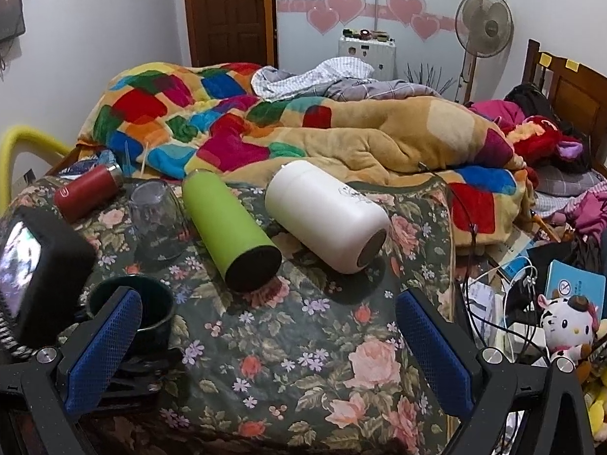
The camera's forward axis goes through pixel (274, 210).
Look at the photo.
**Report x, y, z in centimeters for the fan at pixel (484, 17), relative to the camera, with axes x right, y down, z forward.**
[118.5, -102.2, 108.0]

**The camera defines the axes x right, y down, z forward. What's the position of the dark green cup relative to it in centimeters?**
[-8.6, 10.0, 20.1]

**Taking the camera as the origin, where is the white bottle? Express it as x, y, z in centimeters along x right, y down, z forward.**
[7.6, 2.1, 28.4]

